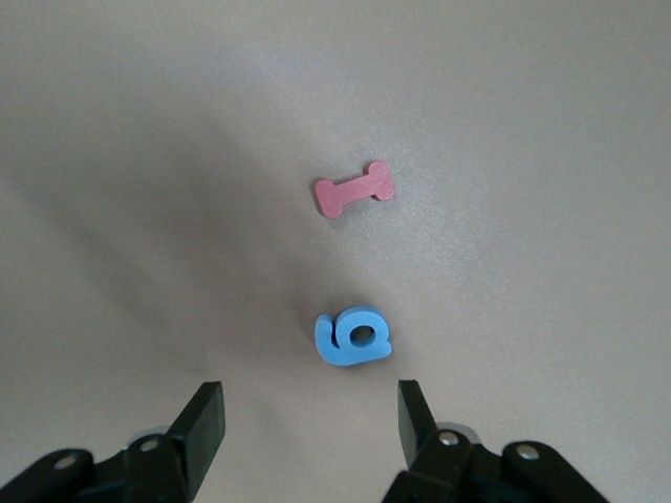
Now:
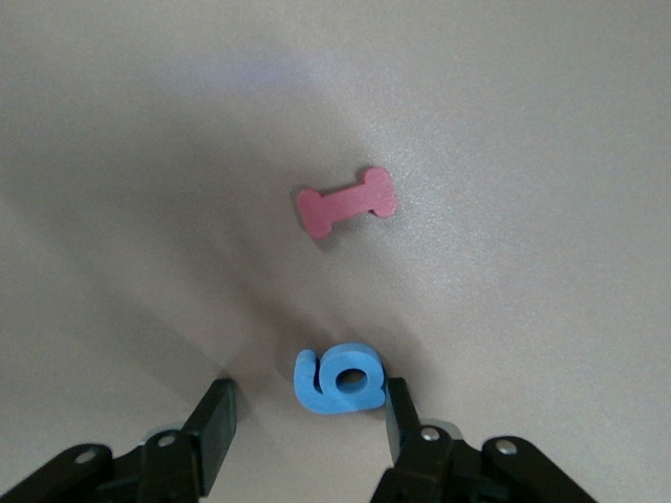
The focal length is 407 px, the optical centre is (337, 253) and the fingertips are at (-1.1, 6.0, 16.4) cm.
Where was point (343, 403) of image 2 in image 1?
[357, 355]
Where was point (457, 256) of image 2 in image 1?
[444, 233]
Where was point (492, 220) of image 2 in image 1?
[471, 203]
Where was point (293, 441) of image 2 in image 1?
[311, 389]
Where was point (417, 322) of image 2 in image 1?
[414, 287]
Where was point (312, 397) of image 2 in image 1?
[330, 351]
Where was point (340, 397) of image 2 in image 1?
[354, 350]
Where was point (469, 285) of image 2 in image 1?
[455, 257]
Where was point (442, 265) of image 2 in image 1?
[432, 240]
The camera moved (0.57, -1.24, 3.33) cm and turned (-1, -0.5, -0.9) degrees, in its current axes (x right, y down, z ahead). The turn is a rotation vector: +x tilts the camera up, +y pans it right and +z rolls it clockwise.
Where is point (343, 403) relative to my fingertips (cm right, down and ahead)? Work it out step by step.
Match in image 1: (357, 355)
Lens distortion: small
With the camera's turn undone = (357, 355) rotated by (1, 0.5, 0.9) degrees = (359, 348)
Parallax in y = 348 - 403 = -55 px
Pixels from centre = 348 - 253 = 95 px
Depth = (focal length · move down - pixels from centre · move ahead) / parallax = (407 · (-1.24) - 95 · 3.33) / (-55) = (-504.68 - 316.35) / (-55) = -821.03 / (-55) = 14.9 cm
Right of the camera = (x - centre x) · depth / focal length = (343 - 337) · 14.9 / 407 = 0.2 cm
Down from the camera = (y - centre y) · depth / focal length = (403 - 253) · 14.9 / 407 = 5.5 cm
Offset = (right, down, depth) - fingertips = (0.2, 5.5, 14.9) - (-1.1, 6.0, 16.4) = (1.3, -0.5, -1.5) cm
Between the fingers? yes
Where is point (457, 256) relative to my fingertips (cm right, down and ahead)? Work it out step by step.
Match in image 1: (444, 233)
Lens distortion: small
With the camera's turn undone = (444, 233) rotated by (1, 0.5, 0.9) degrees = (448, 228)
Parallax in y = 228 - 256 = -28 px
Pixels from centre = 228 - 253 = -25 px
Depth = (focal length · move down - pixels from centre · move ahead) / parallax = (407 · (-1.24) - (-25) · 3.33) / (-28) = (-504.68 - (-83.25)) / (-28) = -421.43 / (-28) = 15.1 cm
Right of the camera = (x - centre x) · depth / focal length = (457 - 337) · 15.1 / 407 = 4.5 cm
Down from the camera = (y - centre y) · depth / focal length = (256 - 253) · 15.1 / 407 = 0.1 cm
Offset = (right, down, depth) - fingertips = (4.5, 0.1, 15.1) - (-1.1, 6.0, 16.4) = (5.6, -5.9, -1.3) cm
Between the fingers? no
